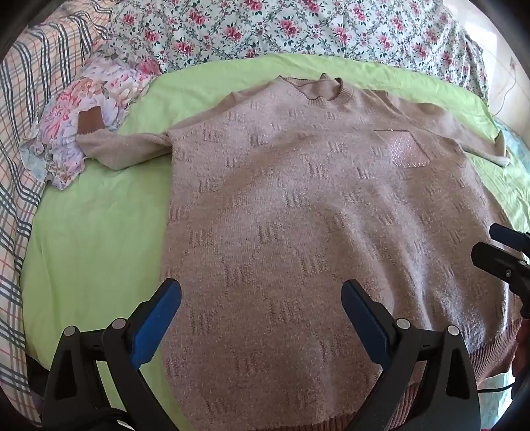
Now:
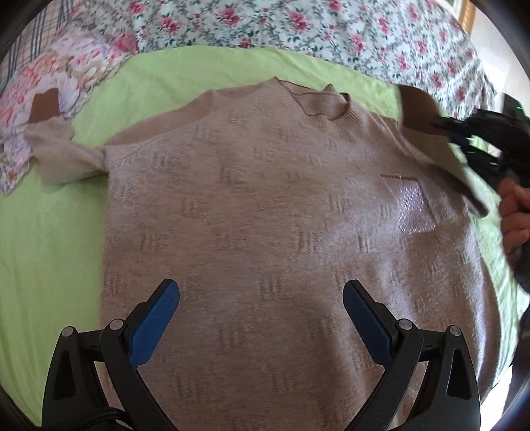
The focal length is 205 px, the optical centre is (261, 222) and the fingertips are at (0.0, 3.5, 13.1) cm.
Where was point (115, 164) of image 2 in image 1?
[176, 138]
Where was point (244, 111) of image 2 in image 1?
[260, 101]
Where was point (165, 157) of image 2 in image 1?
[211, 132]
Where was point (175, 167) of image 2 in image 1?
[218, 138]
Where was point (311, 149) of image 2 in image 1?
[315, 119]
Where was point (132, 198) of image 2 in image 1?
[190, 158]
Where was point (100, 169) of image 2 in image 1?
[164, 145]
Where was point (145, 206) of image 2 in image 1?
[200, 163]
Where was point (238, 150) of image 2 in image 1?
[261, 125]
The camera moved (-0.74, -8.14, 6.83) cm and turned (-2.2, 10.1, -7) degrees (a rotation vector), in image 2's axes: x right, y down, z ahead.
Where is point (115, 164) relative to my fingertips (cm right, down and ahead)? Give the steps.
In image 1: (176, 138)
Lens distortion: too large to triangulate
Estimated depth ≈ 13.9 cm
Right of the camera ≈ -12.7 cm
Down from the camera ≈ -5.0 cm
Offset = (right, down, depth) − fingertips = (-12.7, -5.0, 13.9) − (0.0, 3.5, 13.1) = (-12.7, -8.5, 0.8) cm
Between the fingers? no
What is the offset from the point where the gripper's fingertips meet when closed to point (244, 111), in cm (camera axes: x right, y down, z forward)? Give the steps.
In image 1: (260, 101)
Lens distortion: too large to triangulate
Estimated depth ≈ 22.1 cm
Right of the camera ≈ -2.1 cm
Down from the camera ≈ -13.3 cm
Offset = (right, down, depth) − fingertips = (-2.1, -13.3, 22.1) − (0.0, 3.5, 13.1) = (-2.1, -16.8, 9.0) cm
Between the fingers? no
